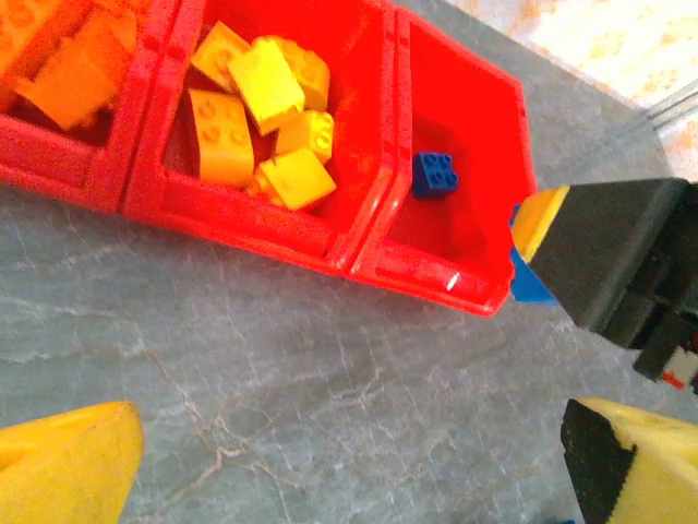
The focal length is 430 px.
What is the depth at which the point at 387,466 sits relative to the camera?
10.01 inches

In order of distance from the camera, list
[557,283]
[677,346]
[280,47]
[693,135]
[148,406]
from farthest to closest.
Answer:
1. [693,135]
2. [280,47]
3. [148,406]
4. [557,283]
5. [677,346]

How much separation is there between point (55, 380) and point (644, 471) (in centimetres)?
21.5

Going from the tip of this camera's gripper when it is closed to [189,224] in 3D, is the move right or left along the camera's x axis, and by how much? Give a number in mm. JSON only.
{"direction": "left", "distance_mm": 77}

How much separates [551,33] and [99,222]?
1.983 feet

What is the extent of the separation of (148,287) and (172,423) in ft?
0.23

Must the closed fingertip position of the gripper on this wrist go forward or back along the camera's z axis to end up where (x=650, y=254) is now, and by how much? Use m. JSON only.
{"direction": "forward", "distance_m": 0.054}

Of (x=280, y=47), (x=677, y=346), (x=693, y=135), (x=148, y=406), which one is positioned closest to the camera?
(x=677, y=346)

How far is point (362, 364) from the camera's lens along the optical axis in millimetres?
269

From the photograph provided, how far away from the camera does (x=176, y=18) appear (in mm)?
191

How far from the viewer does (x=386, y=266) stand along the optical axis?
25.6 centimetres

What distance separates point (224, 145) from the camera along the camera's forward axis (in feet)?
0.81

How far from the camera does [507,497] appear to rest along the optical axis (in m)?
0.29

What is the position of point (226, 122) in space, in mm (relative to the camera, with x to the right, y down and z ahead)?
(-69, -83, 252)

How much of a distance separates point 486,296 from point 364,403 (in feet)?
0.36

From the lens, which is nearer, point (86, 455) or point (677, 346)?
point (86, 455)

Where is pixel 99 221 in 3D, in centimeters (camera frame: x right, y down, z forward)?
(-12.6, -2.2, 22.1)

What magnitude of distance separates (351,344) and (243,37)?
22.5cm

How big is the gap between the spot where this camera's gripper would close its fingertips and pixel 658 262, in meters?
0.12

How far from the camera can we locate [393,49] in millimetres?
264

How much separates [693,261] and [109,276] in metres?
0.24

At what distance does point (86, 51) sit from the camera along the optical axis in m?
0.18

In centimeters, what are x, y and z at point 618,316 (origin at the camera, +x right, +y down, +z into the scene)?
(9.9, 1.9, 15.2)

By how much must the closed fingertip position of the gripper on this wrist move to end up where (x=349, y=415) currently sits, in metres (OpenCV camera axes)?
(0.002, 0.055, 0.160)

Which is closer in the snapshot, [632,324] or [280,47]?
[632,324]

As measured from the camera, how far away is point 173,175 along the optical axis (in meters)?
0.20

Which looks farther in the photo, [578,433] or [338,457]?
[338,457]
